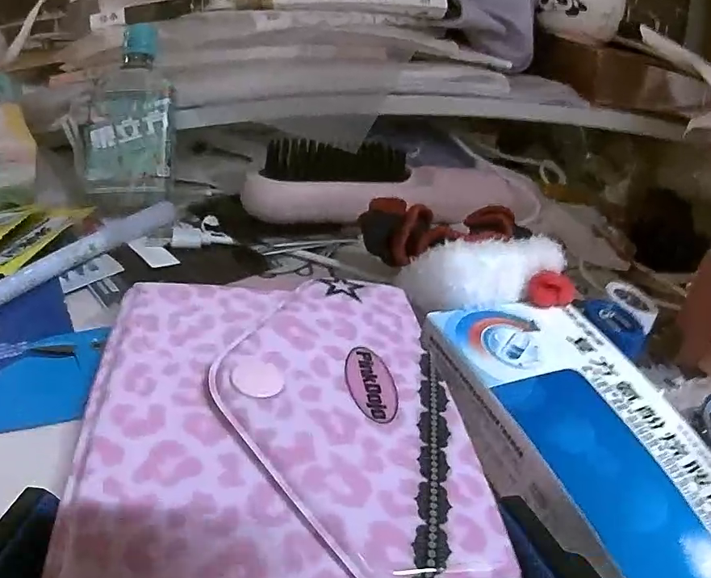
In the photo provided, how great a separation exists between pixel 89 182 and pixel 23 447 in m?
0.164

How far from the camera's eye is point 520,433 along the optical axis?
0.409 ft

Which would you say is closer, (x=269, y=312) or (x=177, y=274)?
(x=269, y=312)

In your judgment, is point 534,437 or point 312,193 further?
point 312,193

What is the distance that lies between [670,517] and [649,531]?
0.012 metres

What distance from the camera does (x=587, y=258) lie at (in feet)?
0.966

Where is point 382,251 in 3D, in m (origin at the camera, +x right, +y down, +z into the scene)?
(0.011, -0.015, 0.205)

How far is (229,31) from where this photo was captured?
0.276m

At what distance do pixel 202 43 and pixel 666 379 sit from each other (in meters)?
0.319

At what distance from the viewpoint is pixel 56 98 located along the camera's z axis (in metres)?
0.255

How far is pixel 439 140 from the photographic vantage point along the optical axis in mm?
345

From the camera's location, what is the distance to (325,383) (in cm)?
11.6

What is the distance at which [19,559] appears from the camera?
0.065 m

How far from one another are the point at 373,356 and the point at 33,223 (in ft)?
0.644

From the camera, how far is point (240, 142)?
333 mm

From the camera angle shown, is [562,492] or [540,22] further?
[540,22]

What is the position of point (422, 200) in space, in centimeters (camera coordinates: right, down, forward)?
(3.9, -5.0, 27.7)

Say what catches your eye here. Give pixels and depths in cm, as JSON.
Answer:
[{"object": "blue-and-white medicine box", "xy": [591, 434], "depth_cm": 12.7}, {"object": "pink leopard-print case", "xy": [285, 450], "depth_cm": 9.7}, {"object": "red bow", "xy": [550, 288], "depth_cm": 18.3}, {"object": "bottle", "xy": [127, 127], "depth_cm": 23.7}, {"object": "pink hairbrush", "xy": [333, 176], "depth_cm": 25.8}]
